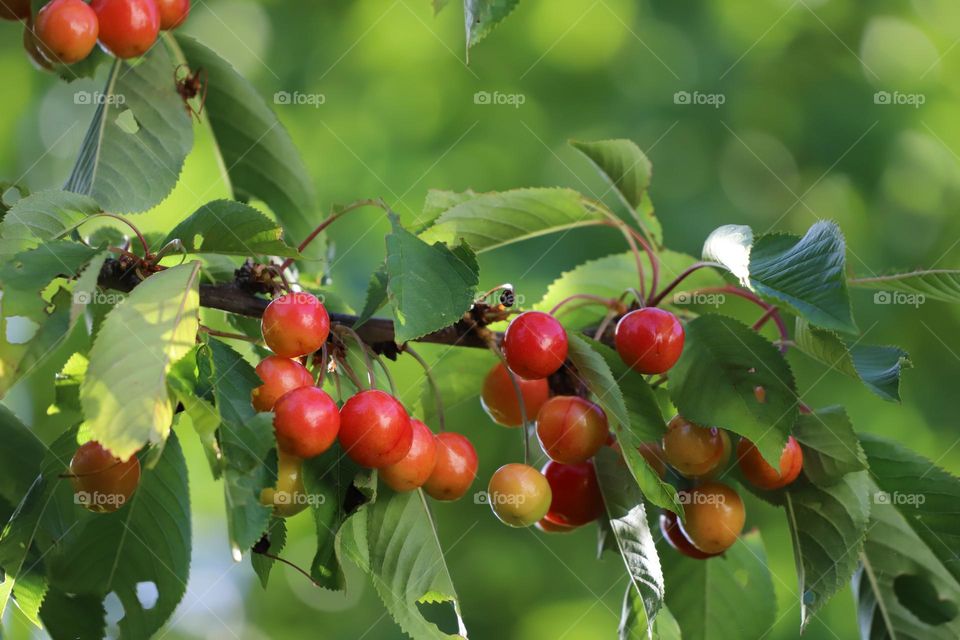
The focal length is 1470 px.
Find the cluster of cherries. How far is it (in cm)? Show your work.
Location: (589, 434)
Endpoints: (484, 380), (784, 485)
Size in the image = sqrt((784 - 484)^2 + (485 - 380)^2) = 318 px
True size ≈ 8.4 cm
Distance from the camera = focal length * true size / size in the image = 1470 * 8.4 / 318 = 38.8 cm
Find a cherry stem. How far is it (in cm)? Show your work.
Location: (330, 222)
Endpoints: (280, 265), (379, 200)
Size in the image = sqrt((379 - 280)^2 + (265 - 200)^2) = 118 px
True size ≈ 3.2 cm
Distance from the camera = focal length * true size / size in the image = 1470 * 3.2 / 118 = 39.9 cm
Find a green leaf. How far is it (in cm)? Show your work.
Location: (256, 146)
Endpoints: (182, 34), (322, 258)
Size in the image = sqrt((322 - 182)^2 + (258 - 34)^2) = 264 px
True size ≈ 8.5 cm
Distance from the camera = focal length * true size / size in the image = 1470 * 8.5 / 264 = 47.3 cm
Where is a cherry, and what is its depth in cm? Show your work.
Location: (375, 429)
Endpoints: (357, 394), (392, 463)
Size in the image = sqrt((392 - 357)^2 + (463 - 394)^2) = 77 px
True size ≈ 1.8 cm
Distance from the camera = focal length * true size / size in the image = 1470 * 1.8 / 77 = 34.4 cm
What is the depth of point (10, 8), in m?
0.42
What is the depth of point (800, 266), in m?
0.35
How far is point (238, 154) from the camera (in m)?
0.48
